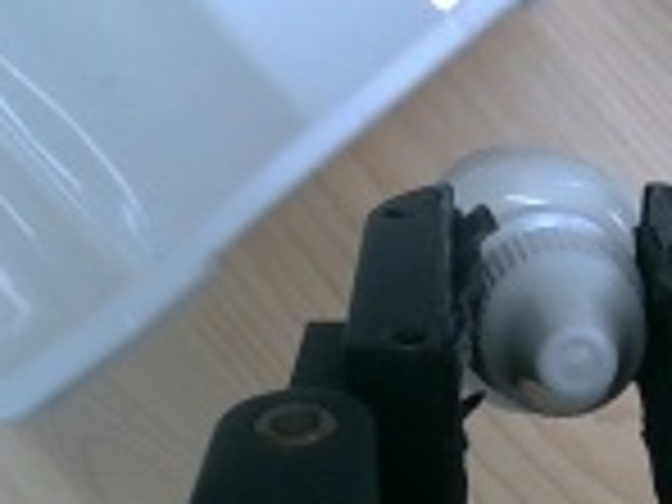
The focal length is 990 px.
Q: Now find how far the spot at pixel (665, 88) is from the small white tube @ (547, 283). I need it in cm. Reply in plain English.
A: A straight line from the small white tube @ (547, 283) to the spot at pixel (665, 88) would be 21 cm long.
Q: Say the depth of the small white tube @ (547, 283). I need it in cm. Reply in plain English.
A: Along the camera's viewing axis, the small white tube @ (547, 283) is 9 cm out.
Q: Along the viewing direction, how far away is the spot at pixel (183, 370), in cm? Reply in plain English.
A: The spot at pixel (183, 370) lies at roughly 30 cm from the camera.
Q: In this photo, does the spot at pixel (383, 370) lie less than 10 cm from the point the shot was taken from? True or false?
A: true
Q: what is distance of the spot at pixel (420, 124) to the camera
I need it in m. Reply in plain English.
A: In camera coordinates, the spot at pixel (420, 124) has a depth of 0.29 m.
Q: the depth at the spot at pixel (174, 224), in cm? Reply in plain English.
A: From the viewpoint of this photo, the spot at pixel (174, 224) is 30 cm away.
